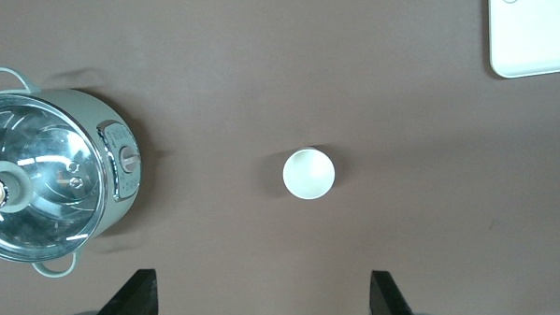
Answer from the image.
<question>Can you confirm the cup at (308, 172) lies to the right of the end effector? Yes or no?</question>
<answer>yes</answer>
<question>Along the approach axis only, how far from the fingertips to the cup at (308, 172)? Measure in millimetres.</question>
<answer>That'd be 383 mm.</answer>
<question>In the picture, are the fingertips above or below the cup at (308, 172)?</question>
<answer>The fingertips appear below the cup at (308, 172) in the picture.</answer>
